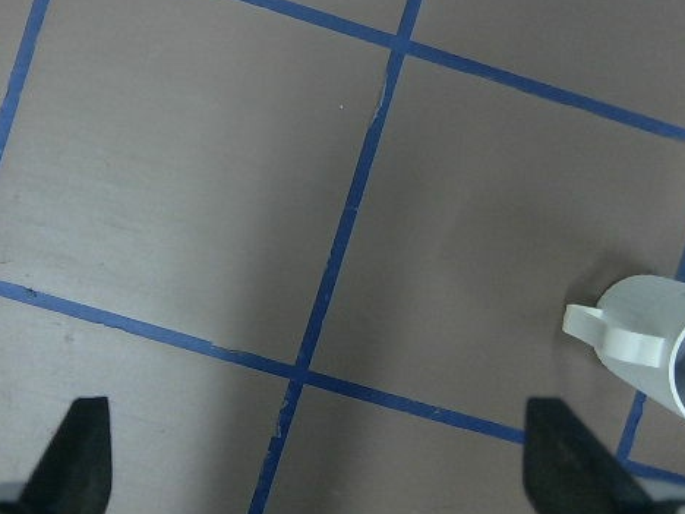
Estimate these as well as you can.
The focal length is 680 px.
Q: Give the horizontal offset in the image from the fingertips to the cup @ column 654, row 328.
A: I'd say 22.2 centimeters to the right.
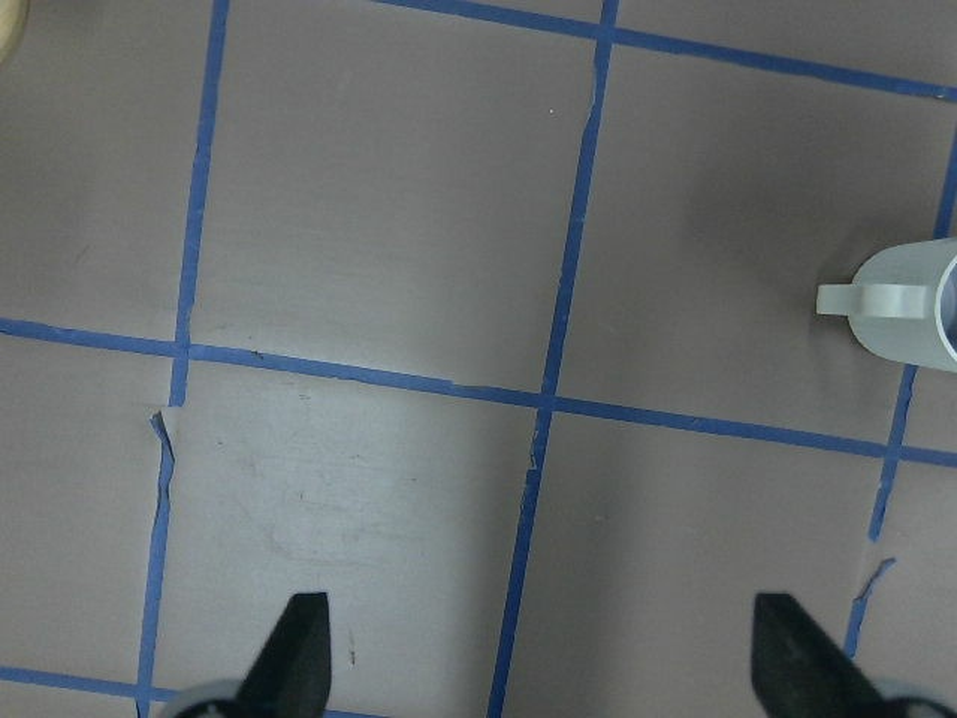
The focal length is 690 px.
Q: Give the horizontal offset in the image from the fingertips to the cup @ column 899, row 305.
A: I'd say 21.3 centimeters to the right.
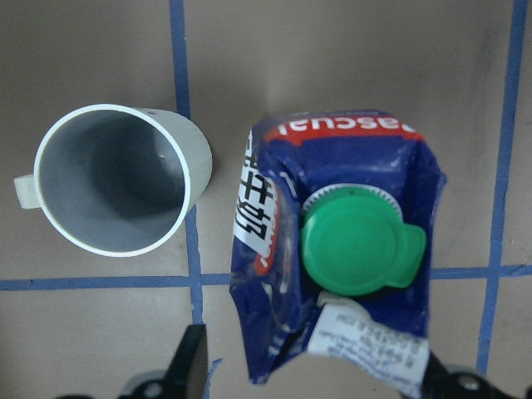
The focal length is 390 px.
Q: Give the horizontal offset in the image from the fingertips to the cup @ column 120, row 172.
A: I'd say 12.5 centimeters to the left.
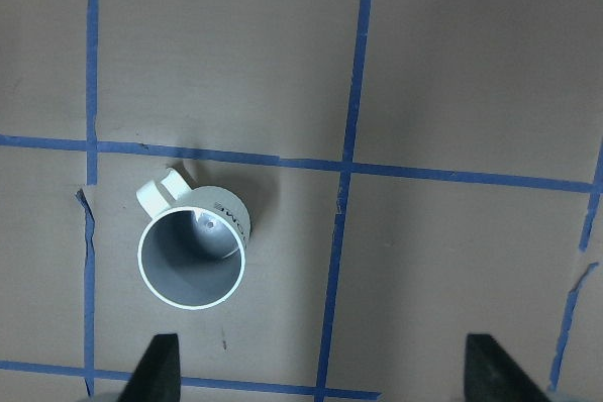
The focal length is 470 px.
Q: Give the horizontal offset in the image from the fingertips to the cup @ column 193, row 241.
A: I'd say 10.1 centimeters to the left.
